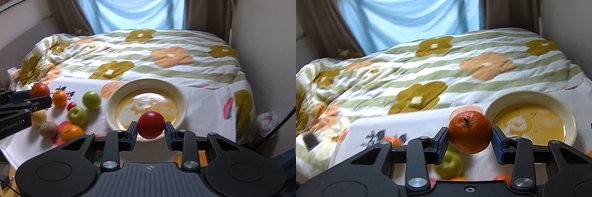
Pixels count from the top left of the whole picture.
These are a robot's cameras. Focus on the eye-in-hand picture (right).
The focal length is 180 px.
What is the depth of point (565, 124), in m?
0.348
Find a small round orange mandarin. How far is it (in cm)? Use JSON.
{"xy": [469, 131], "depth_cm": 13.7}
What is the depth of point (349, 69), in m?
1.065
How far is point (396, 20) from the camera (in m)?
1.465
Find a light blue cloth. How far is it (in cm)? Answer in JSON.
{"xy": [411, 3], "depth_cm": 140.8}
